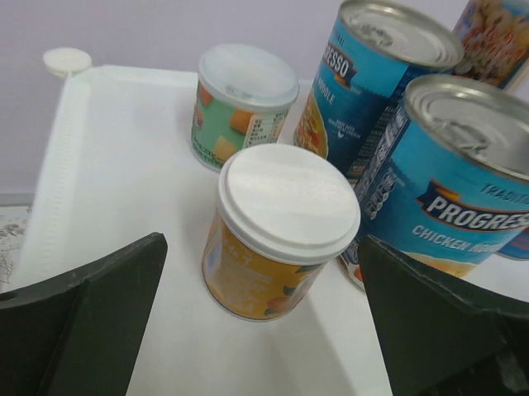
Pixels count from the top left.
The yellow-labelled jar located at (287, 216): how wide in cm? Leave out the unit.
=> 5.7
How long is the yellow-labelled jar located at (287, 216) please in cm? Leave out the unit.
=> 9.0
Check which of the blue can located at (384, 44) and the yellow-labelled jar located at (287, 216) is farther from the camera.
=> blue can
